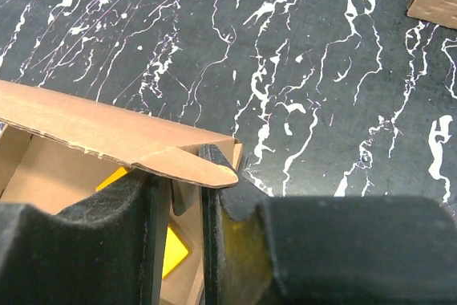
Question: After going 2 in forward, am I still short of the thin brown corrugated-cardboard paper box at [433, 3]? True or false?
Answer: True.

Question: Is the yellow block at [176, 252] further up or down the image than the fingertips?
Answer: In the image, the yellow block at [176, 252] appears further down.

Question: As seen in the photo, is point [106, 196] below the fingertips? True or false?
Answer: True.

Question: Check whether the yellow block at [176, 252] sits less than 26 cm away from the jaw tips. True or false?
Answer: True.

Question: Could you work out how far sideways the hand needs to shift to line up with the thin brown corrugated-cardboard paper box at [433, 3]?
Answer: My estimate is 8.0 in to the right.

